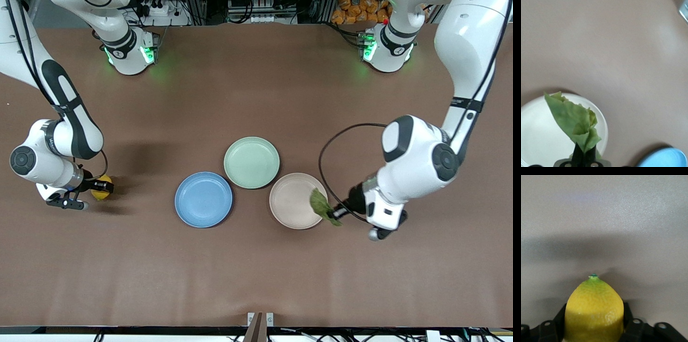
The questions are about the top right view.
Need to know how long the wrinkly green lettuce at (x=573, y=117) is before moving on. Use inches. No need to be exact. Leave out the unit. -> 2
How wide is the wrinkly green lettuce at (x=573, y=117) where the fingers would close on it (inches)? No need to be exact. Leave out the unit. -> 1
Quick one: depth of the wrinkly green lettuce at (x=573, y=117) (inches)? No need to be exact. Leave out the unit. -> 6
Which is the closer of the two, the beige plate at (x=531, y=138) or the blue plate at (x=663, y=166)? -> beige plate
